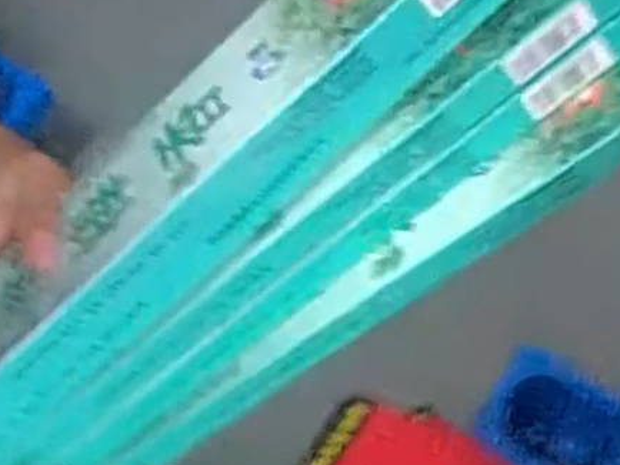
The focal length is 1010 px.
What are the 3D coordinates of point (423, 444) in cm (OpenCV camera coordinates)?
(8.8, 16.5, 76.9)

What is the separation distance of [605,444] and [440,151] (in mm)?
675

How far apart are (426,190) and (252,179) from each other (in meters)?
0.066

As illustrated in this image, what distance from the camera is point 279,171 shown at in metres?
0.381

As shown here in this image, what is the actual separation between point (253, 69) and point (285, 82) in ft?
0.062

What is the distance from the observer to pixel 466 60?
0.363m

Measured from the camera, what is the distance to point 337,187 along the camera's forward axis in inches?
14.93

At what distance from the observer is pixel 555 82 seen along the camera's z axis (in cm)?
36.7

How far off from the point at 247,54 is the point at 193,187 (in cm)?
5.5

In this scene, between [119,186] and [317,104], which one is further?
[119,186]

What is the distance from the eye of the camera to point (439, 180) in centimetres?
38.5

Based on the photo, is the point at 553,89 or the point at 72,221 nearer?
the point at 553,89

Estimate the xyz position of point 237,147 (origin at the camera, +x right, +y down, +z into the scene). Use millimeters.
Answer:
(-25, -30, 369)

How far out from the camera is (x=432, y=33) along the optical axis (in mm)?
357

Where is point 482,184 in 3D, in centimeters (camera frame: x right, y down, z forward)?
(6.6, -1.8, 38.6)

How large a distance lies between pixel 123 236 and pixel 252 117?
67 millimetres

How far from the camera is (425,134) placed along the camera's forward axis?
372mm

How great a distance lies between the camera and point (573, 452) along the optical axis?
0.970 metres

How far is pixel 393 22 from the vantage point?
1.154 ft

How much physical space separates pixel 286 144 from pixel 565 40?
0.106 metres
